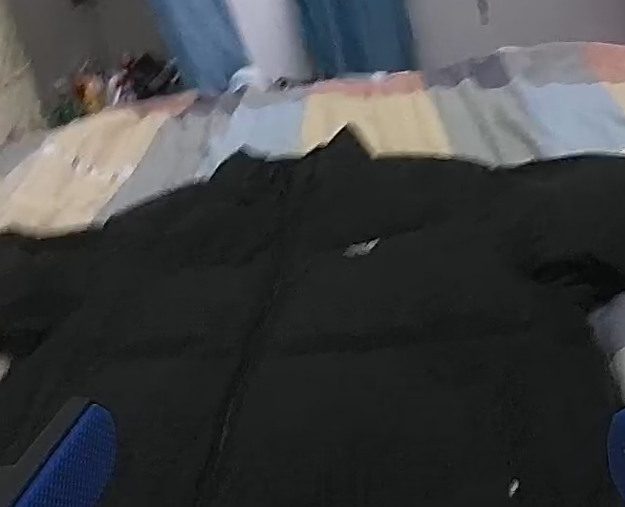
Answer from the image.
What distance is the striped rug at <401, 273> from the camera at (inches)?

Striped rug not visible.

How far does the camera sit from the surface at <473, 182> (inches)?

24.0 inches.

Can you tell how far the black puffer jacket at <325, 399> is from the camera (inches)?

17.0 inches.

